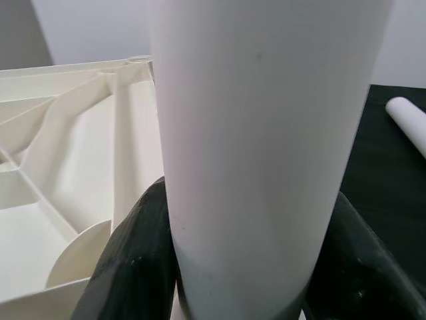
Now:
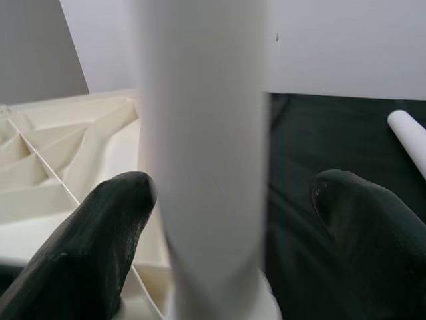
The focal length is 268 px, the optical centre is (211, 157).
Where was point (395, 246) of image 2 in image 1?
on the gripper
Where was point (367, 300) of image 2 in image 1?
on the gripper
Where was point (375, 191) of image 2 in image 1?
on the gripper
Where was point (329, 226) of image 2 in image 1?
on the gripper
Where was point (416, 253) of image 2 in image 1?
on the gripper
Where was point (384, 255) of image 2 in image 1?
on the gripper
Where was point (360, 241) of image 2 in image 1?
on the gripper
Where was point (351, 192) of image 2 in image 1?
on the gripper
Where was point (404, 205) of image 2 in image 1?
on the gripper
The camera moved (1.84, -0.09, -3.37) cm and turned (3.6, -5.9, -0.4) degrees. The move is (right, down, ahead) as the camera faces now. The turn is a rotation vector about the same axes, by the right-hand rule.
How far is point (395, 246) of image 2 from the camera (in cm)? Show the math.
Same point in image 1: it moves with the camera, so can't triangulate
Depth ≈ 6.0 cm
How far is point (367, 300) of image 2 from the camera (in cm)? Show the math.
Same point in image 1: it moves with the camera, so can't triangulate
Depth ≈ 6.7 cm
